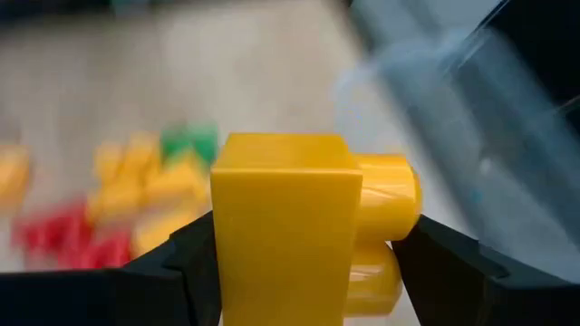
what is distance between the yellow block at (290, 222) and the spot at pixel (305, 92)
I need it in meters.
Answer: 0.381 meters
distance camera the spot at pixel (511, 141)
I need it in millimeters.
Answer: 460 millimeters
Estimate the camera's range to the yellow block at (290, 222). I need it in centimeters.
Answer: 7.5 centimeters
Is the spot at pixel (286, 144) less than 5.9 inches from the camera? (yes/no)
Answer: Yes
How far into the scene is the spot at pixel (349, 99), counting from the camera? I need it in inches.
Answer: 17.4 inches
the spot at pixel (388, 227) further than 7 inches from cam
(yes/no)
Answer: No
